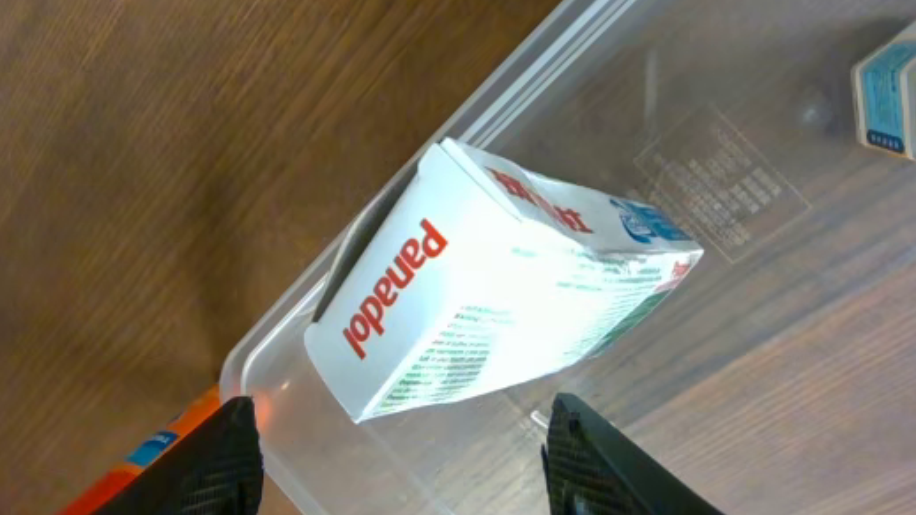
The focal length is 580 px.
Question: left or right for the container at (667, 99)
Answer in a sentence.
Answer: To center on the container at (667, 99), the arm must translate right.

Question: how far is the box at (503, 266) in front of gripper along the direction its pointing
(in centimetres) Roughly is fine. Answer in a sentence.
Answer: Counting only the direction the gripper points, the box at (503, 266) is ahead of the jaw tips by 1 cm.

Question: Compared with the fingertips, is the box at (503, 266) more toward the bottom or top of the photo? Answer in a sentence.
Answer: The box at (503, 266) is nearer the top of the photo than the fingertips.

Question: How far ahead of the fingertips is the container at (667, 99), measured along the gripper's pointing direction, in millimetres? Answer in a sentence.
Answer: The gripper's remaining advance to be level with the container at (667, 99) is 118 mm.

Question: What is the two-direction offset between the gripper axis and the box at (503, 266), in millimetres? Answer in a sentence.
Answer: The alignment correction needed for the box at (503, 266) in the end effector's frame is 17 mm right and 24 mm up.

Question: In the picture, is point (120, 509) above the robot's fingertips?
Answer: No.

